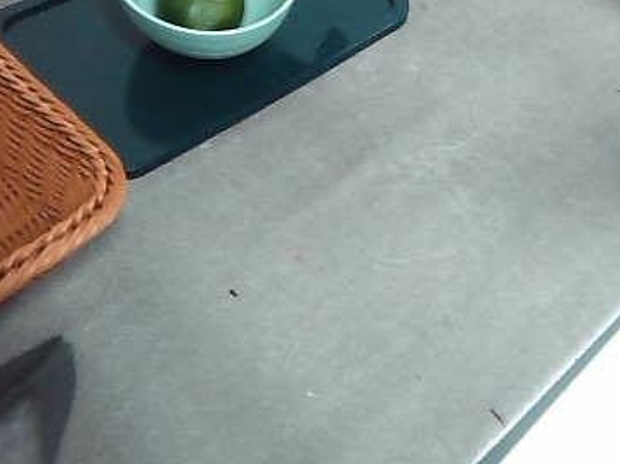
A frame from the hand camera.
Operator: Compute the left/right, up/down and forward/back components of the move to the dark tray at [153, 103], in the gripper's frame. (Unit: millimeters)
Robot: Using the gripper's own axes, the move from the fingertips to the dark tray at [153, 103] is 140 mm left, 69 mm down and 384 mm forward.
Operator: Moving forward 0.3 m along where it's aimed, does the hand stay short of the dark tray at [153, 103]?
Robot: yes
